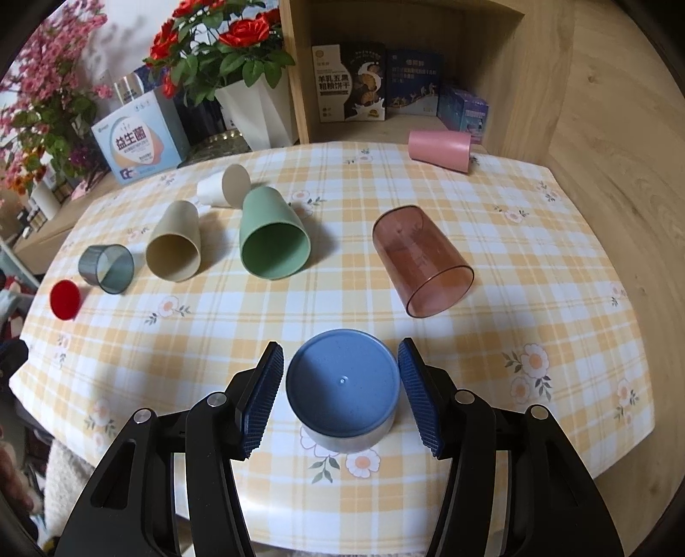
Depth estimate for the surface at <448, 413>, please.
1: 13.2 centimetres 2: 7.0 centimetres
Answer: 2: 7.0 centimetres
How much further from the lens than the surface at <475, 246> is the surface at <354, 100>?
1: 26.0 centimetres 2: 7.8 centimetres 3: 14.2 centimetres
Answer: 1: 26.0 centimetres
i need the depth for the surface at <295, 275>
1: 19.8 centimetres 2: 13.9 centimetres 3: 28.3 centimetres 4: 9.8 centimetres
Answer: 3: 28.3 centimetres
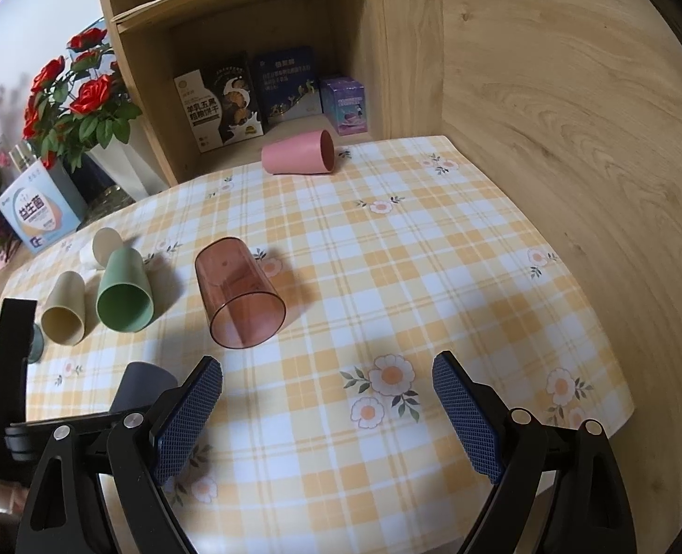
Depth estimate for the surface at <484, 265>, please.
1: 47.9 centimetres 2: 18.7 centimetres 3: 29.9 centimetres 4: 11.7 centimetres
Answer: 3: 29.9 centimetres
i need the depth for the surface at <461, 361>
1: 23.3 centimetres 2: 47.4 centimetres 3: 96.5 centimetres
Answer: 1: 23.3 centimetres
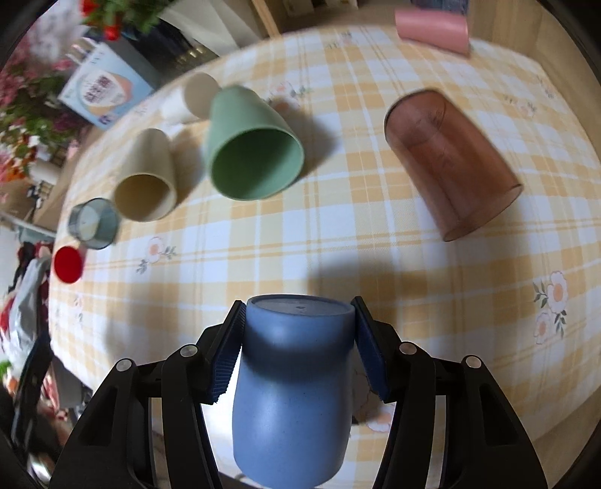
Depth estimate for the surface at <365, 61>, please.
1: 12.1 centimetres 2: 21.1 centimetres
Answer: 2: 21.1 centimetres
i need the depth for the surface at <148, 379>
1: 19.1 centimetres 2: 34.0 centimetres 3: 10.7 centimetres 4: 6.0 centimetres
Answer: 4: 6.0 centimetres
